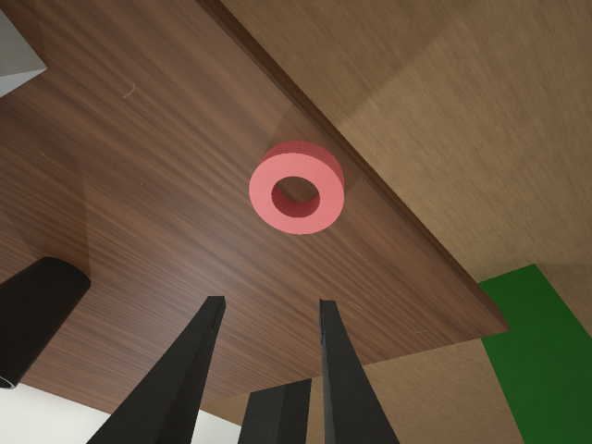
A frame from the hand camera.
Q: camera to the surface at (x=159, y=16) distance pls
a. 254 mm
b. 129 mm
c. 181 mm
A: b
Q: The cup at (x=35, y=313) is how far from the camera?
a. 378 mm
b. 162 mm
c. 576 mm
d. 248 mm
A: d
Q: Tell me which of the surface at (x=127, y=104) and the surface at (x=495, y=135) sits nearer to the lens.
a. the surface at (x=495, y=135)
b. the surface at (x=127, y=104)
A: b
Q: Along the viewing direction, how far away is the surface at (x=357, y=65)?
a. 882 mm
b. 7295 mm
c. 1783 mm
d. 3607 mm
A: a
